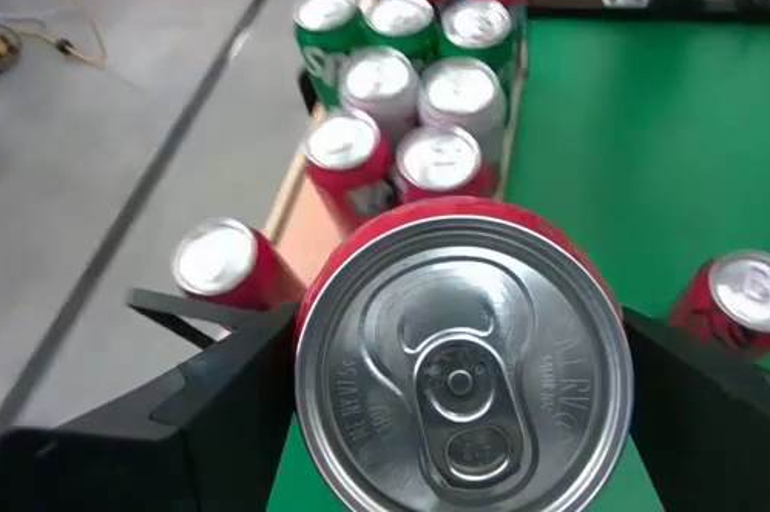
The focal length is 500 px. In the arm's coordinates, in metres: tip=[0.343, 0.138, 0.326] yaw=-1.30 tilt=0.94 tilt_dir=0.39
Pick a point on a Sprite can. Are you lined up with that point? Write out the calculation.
Sprite can: pixel (327, 16)
Going straight down, the gripper lands at: (454, 325)
Gap right in the image ≈ -0.102 m
Gap up in the image ≈ 0.350 m
Image right, in the arm's axes = (cos(yaw), sin(yaw)) = (cos(-1.30), sin(-1.30)) = (0.267, -0.964)
Image up, in the arm's axes = (-sin(yaw), cos(yaw)) = (0.964, 0.267)
Move = gap right · image right + gap up · image up = -0.102 · (0.267, -0.964) + 0.350 · (0.964, 0.267) = (0.310, 0.192) m
New position = tip + move = (0.343, 0.138) + (0.310, 0.192) = (0.653, 0.330) m
Distance to move = √(0.310² + 0.192²) = 0.365 m
Lined up (within 0.02 m)? 0.365 ≥ 0.02, so no
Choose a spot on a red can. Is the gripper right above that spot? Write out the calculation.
Red can: pixel (230, 272)
Going straight down, the gripper lands at: (454, 325)
Gap right in the image ≈ -0.149 m
Gap up in the image ≈ 0.111 m
Image right, in the arm's axes = (cos(yaw), sin(yaw)) = (cos(-1.30), sin(-1.30)) = (0.267, -0.964)
Image up, in the arm's axes = (-sin(yaw), cos(yaw)) = (0.964, 0.267)
Move = gap right · image right + gap up · image up = -0.149 · (0.267, -0.964) + 0.111 · (0.964, 0.267) = (0.067, 0.173) m
New position = tip + move = (0.343, 0.138) + (0.067, 0.173) = (0.410, 0.311) m
Distance to move = √(0.067² + 0.173²) = 0.186 m
Lined up (within 0.02 m)? 0.186 ≥ 0.02, so no
